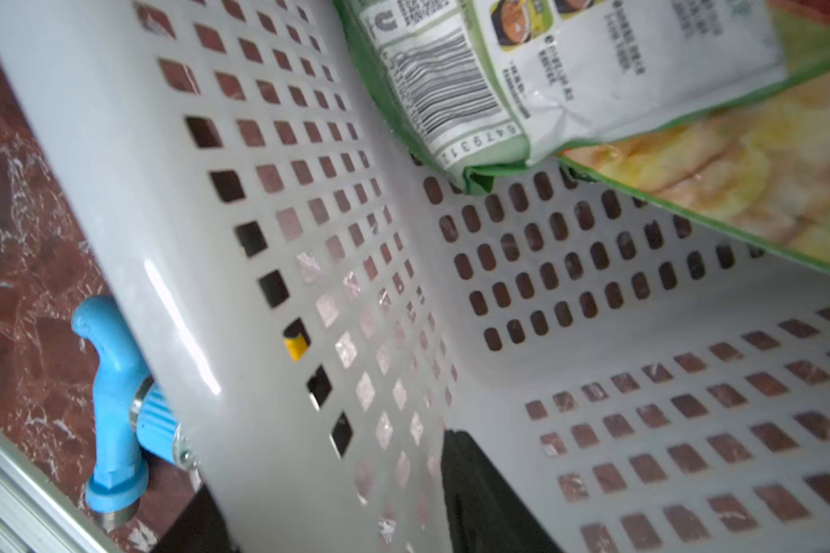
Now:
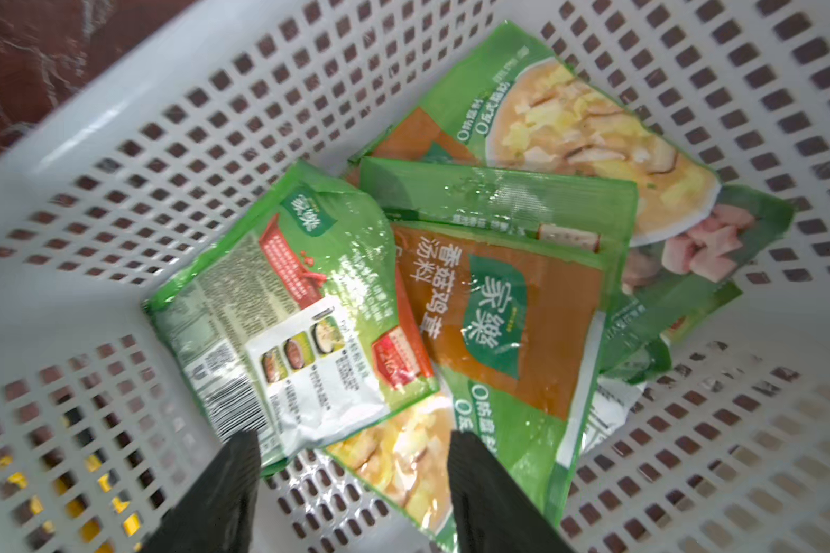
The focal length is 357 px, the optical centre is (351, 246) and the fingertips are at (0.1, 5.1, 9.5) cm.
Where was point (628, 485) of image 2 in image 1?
out of view
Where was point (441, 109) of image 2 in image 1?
out of view
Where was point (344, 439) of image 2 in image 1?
[652, 135]
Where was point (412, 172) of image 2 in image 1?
out of view
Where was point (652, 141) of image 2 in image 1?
out of view
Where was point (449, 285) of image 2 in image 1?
out of view
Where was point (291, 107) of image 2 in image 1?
out of view
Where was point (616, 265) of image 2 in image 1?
out of view
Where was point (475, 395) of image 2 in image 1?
out of view
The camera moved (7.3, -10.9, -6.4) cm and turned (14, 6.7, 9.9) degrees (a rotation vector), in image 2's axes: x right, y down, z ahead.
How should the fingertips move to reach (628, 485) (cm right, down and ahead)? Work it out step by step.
In image 1: out of view, so can't triangulate
Estimated depth ~ 16.1 cm
Right of the camera ~ 12.6 cm
Down from the camera ~ 10.1 cm
Offset = (right, down, depth) - fingertips = (12.6, 10.1, 16.1) - (0.1, 5.1, 9.5) = (12.5, 5.0, 6.6) cm
Would the fingertips close on that exact spot? no
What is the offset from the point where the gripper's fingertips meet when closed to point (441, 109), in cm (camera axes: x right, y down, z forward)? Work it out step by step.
In image 1: out of view, so can't triangulate
Estimated depth ~ 20.4 cm
Right of the camera ~ 5.2 cm
Down from the camera ~ -7.3 cm
Offset = (right, down, depth) - fingertips = (5.2, -7.3, 20.4) - (0.1, 5.1, 9.5) = (5.1, -12.4, 10.9) cm
Would the fingertips close on that exact spot? no
